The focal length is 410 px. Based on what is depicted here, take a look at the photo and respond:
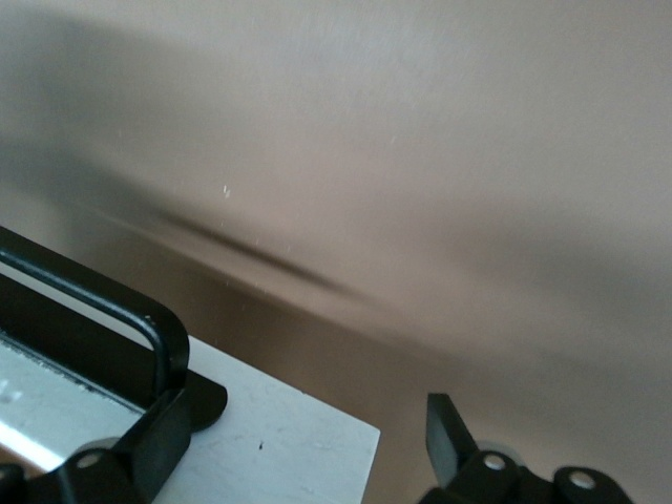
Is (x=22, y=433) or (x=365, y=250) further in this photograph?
(x=365, y=250)

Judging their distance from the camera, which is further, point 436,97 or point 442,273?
point 442,273

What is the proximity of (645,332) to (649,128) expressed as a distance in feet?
0.390

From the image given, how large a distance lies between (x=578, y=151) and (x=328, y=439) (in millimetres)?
202

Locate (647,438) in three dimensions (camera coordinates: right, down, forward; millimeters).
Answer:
(198, 119, 258)

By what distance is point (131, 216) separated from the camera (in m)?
0.326

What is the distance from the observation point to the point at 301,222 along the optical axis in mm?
285

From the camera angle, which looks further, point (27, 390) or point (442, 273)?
point (442, 273)

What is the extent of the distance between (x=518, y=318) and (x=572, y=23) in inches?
6.71

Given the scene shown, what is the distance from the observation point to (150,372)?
163mm

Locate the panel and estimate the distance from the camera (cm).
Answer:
[285, 442], 16.4 cm

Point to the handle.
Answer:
(96,316)

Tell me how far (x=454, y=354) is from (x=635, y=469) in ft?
0.454

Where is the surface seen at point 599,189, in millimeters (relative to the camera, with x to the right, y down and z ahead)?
(148, -36, 228)

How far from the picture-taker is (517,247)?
0.249 meters

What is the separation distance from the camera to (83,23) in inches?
11.49

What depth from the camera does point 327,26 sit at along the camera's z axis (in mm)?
246

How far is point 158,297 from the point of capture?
341 mm

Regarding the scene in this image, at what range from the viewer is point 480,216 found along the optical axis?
0.822 ft
